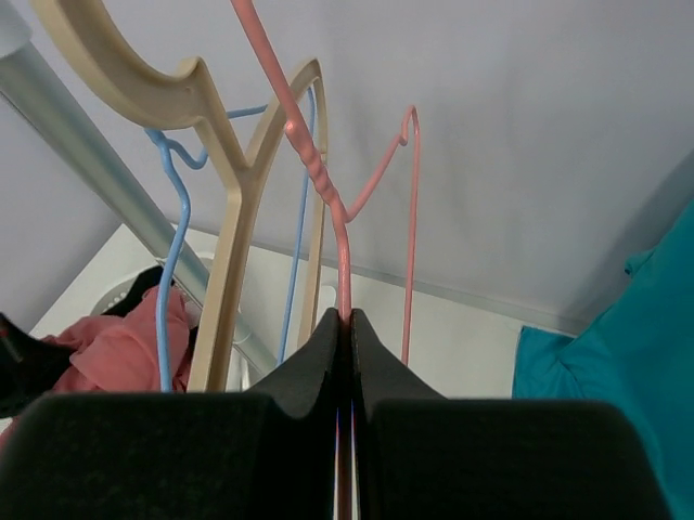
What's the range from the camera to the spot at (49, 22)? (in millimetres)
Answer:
95 mm or so.
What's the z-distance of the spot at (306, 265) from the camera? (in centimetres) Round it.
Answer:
Somewhere near 72 cm.
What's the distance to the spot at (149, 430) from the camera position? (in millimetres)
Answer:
Estimated at 32 mm.
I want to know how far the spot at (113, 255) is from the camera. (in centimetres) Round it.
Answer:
Its depth is about 82 cm.
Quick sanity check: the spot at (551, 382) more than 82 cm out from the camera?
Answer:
No.
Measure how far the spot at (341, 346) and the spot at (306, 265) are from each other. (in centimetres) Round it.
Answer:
My estimate is 62 cm.
